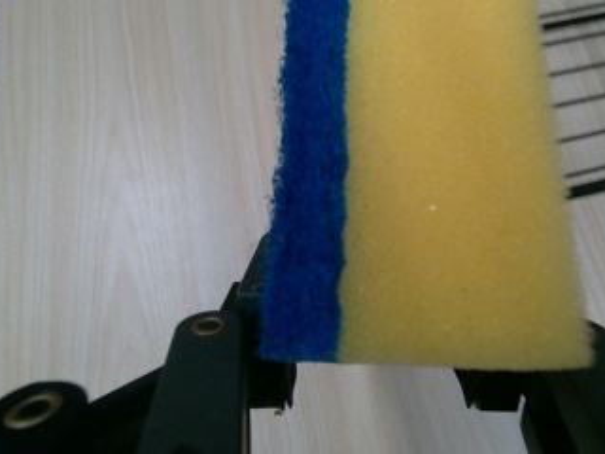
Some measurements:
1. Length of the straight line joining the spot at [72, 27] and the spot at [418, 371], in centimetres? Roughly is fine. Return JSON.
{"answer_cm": 29}
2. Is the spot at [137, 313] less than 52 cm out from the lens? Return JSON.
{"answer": true}
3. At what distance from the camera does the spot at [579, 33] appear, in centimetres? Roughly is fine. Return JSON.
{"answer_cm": 24}
